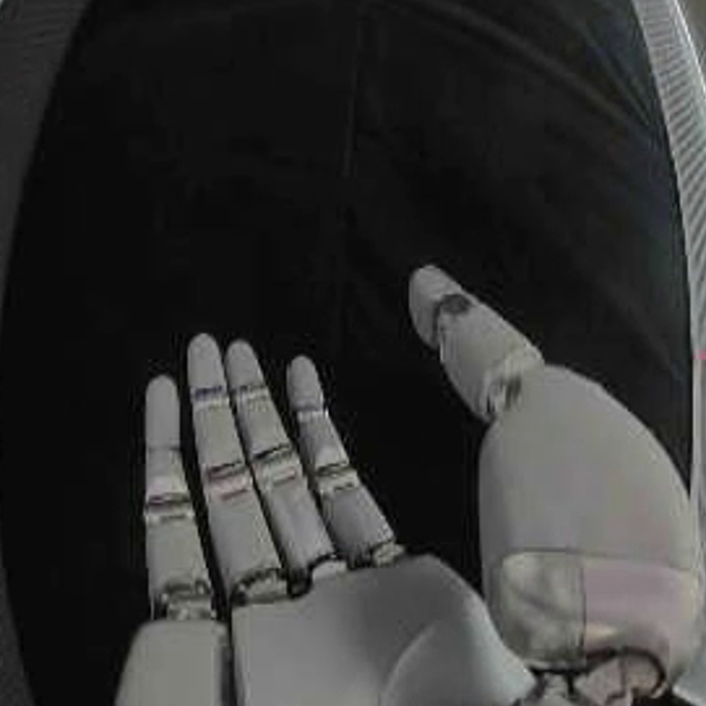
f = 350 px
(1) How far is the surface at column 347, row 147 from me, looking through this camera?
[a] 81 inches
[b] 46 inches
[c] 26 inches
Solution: c
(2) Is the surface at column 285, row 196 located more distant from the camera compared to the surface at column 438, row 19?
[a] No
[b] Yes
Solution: a
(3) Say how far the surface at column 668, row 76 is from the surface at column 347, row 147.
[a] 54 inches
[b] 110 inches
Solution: a
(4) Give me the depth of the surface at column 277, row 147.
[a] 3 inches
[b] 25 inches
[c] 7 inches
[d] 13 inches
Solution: b
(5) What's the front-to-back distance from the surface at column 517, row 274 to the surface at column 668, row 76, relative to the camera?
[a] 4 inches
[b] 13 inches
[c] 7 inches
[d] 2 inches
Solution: c
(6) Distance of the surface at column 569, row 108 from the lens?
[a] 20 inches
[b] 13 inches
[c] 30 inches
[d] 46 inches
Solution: c
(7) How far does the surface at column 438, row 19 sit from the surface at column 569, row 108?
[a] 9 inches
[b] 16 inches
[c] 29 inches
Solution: b
